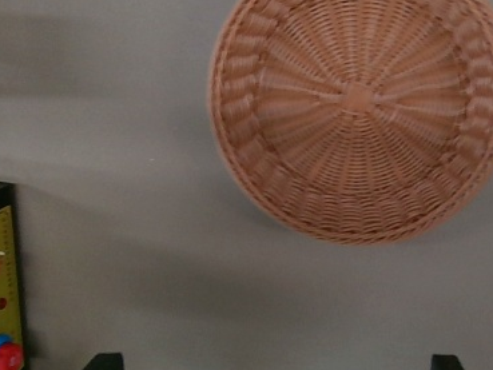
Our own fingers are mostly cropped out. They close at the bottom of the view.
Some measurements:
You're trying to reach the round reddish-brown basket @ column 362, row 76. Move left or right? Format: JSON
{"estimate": "right"}

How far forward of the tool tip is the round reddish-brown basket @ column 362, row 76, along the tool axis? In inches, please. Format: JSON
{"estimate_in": 15.6}

